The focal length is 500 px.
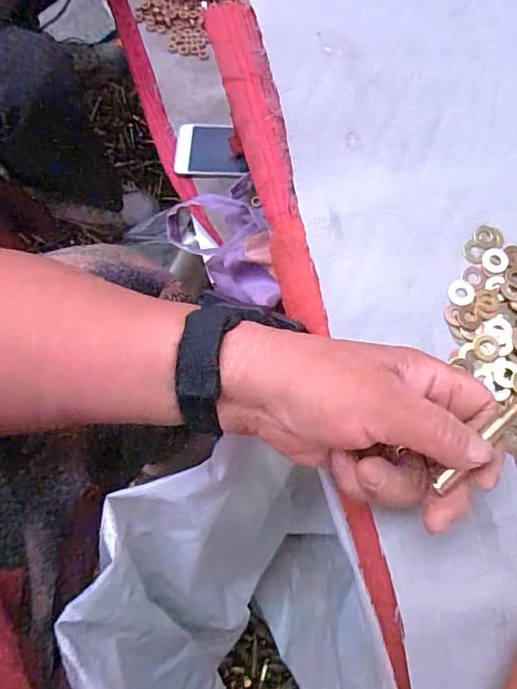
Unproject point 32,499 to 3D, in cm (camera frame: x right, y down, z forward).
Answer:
(-13.9, 9.4, 37.1)

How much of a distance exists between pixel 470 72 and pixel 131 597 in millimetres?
451

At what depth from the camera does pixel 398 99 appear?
336 mm

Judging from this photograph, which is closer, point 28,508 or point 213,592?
point 28,508

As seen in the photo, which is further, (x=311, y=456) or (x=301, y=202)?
(x=301, y=202)

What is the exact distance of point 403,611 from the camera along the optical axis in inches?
10.74

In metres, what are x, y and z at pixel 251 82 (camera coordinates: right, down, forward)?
(-0.004, -0.197, 0.353)

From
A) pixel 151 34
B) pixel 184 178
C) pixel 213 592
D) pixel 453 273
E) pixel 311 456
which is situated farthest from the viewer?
pixel 151 34

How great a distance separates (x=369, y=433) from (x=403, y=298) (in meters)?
0.115

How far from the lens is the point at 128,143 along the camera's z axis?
1.015m

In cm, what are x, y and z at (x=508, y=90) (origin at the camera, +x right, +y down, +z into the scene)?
(19.6, -20.0, 34.0)

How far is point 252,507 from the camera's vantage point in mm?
476

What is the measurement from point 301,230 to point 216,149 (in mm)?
303

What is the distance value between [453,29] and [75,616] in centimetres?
49.2

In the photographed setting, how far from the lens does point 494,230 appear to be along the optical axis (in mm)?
315

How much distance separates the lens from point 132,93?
0.984 m

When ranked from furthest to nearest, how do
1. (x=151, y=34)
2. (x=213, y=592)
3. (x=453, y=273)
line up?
(x=151, y=34)
(x=213, y=592)
(x=453, y=273)

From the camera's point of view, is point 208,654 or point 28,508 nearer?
point 28,508

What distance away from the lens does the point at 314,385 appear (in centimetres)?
23.2

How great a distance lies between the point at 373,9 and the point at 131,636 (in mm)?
495

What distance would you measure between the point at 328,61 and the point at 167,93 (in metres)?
0.313

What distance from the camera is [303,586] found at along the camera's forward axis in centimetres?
59.5

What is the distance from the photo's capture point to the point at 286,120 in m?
0.334
